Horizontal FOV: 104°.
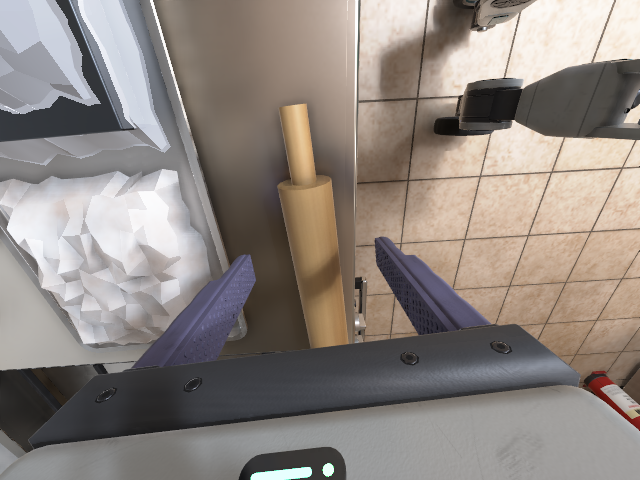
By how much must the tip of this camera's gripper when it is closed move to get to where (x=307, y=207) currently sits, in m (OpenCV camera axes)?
(-0.005, -0.043, 0.001)

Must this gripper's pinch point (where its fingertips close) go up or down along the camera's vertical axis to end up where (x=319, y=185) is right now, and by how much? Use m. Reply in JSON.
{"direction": "up", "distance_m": 0.061}

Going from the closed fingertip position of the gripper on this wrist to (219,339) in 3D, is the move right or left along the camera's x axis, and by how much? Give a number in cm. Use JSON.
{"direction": "left", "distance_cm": 4.8}

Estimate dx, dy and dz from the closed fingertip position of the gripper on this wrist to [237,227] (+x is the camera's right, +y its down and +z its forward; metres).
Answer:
(-0.082, -0.029, 0.059)

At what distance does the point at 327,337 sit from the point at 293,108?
0.741ft

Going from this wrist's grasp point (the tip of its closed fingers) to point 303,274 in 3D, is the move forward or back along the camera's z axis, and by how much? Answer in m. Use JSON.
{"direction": "forward", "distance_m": 0.036}

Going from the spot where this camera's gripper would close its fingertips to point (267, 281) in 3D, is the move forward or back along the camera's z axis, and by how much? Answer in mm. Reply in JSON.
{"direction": "forward", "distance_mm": 92}

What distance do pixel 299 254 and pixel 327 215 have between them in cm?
4.5

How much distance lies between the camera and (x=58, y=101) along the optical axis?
7.01 inches

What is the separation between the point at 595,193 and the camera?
122.7 cm

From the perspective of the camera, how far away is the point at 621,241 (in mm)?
1360

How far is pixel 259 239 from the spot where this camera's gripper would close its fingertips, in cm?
9.2

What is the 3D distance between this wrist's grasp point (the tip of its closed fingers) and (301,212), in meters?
0.041

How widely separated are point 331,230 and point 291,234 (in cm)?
3.6

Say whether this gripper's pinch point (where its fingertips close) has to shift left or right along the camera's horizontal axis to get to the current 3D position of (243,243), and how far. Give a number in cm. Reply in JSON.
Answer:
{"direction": "left", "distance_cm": 7.9}

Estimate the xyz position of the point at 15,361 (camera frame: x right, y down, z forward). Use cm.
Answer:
(-41.3, 16.5, 34.2)

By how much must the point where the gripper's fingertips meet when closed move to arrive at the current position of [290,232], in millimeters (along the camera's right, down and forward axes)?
(-22, -23, 20)

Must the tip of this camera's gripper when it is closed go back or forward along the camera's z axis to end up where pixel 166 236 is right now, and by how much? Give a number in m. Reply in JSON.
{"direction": "forward", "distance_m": 0.023}

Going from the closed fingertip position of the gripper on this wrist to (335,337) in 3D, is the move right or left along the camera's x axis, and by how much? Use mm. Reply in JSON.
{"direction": "right", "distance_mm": 22}

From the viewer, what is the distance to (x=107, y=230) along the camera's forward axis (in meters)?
0.214
